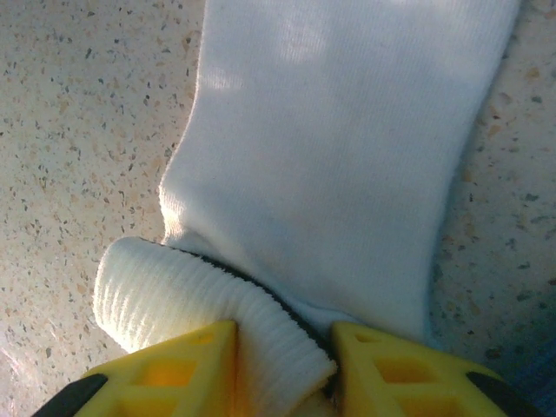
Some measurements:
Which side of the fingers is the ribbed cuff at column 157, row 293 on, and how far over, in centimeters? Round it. left: 4 centimeters
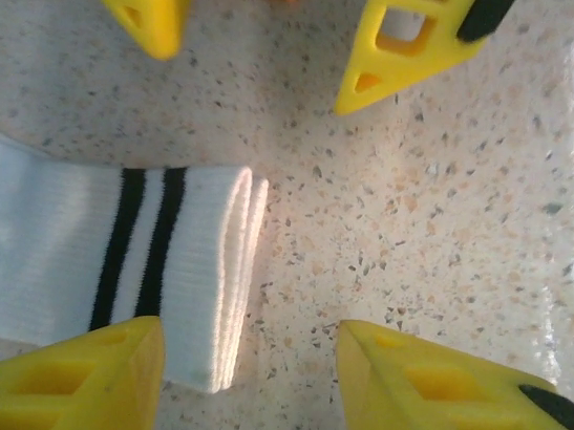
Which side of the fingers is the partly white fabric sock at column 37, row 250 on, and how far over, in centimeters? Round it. left: 9 centimeters
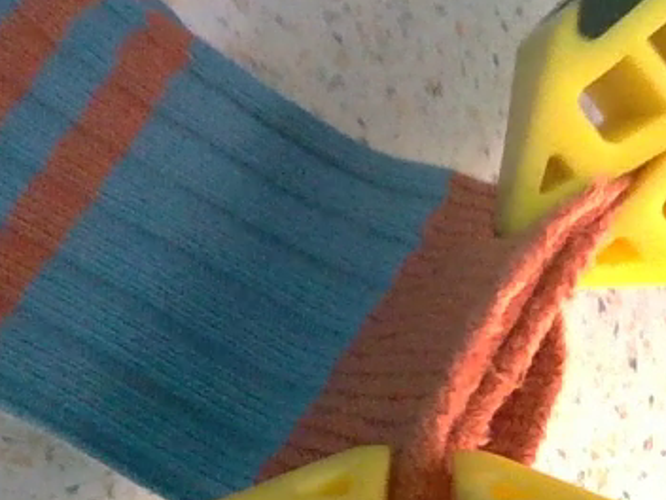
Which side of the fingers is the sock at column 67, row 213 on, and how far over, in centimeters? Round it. left: 7 centimeters
